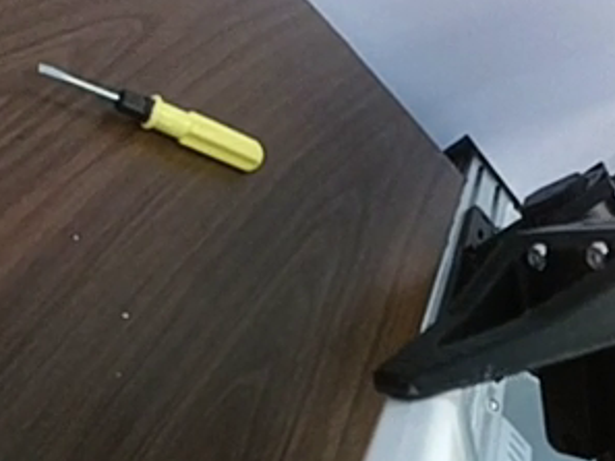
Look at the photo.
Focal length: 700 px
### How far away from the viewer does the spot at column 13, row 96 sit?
approximately 32.4 cm

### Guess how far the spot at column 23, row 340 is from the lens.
approximately 25.8 cm

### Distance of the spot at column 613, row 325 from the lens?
approximately 13.8 cm

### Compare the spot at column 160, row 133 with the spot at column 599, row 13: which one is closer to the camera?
the spot at column 160, row 133

